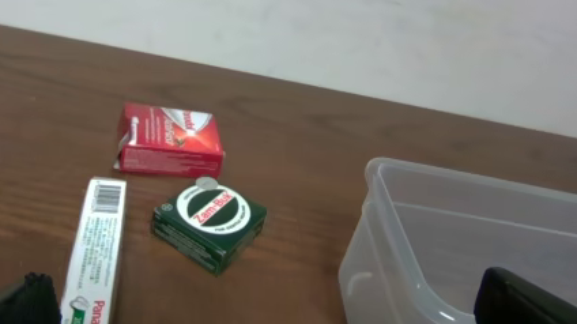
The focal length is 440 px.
**Question:** Is the dark green box seen at <208, 222> too wide for fingers limited to a 3.2 cm opening?
**Answer:** yes

**Question:** Compared with the white Panadol box seen at <91, 278>, which side is the dark green box seen at <208, 222> on in the image, left or right?
**Answer:** right

**Question:** Looking at the gripper camera image, is the red box seen at <169, 138> wider than 6.1 cm?
**Answer:** yes

**Question:** Relative to the red box seen at <169, 138>, where is the dark green box seen at <208, 222> along the camera's left/right, up/down and forward/back axes? Report lengths in cm.
**Answer:** right: 4 cm, down: 6 cm, back: 7 cm

**Question:** If the red box seen at <169, 138> were pushed to the white Panadol box seen at <91, 278>, would it move closer to the viewer or farther from the viewer?
**Answer:** closer

